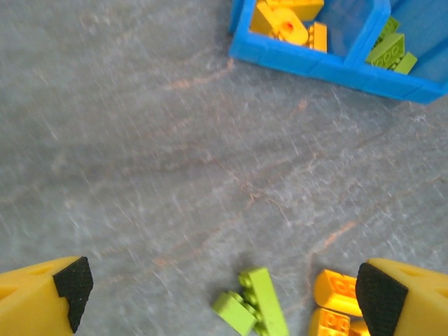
Prompt: Compare the lime green brick located at column 389, row 50 and the lime green lego located at column 259, row 293: which one is closer to the gripper's fingertips?
Response: lime green lego

Prompt: To get to the blue bin located at column 355, row 22, must the lime green lego located at column 259, row 293 move right or left in the picture?
Response: right

Prompt: Which way, up or down in the image, would the blue bin located at column 355, row 22 have to slide to end up at the lime green lego located at column 259, row 293?
Response: down

